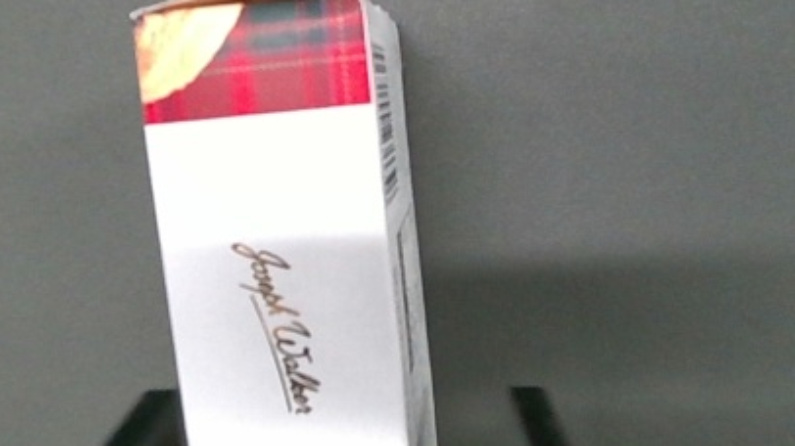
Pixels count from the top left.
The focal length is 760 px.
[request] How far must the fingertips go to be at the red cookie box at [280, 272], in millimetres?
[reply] About 50 millimetres
